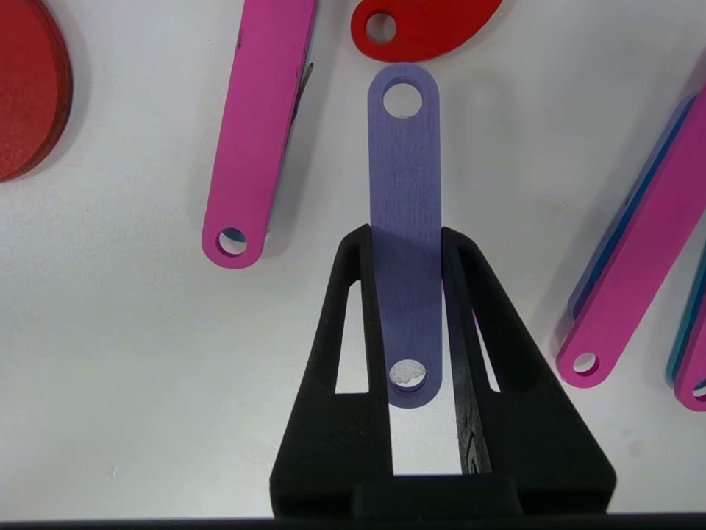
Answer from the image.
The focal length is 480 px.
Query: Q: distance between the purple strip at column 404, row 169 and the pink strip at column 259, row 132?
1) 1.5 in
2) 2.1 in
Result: 2
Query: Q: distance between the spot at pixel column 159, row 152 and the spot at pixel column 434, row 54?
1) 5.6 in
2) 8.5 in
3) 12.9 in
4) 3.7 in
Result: 4
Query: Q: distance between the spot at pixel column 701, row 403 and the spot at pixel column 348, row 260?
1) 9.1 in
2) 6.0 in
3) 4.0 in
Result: 2
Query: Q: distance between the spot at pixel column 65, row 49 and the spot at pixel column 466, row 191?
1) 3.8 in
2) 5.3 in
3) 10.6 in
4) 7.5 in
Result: 2
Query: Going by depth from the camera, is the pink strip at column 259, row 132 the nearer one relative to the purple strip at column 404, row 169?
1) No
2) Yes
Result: 1
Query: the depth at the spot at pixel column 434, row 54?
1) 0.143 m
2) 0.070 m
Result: 1
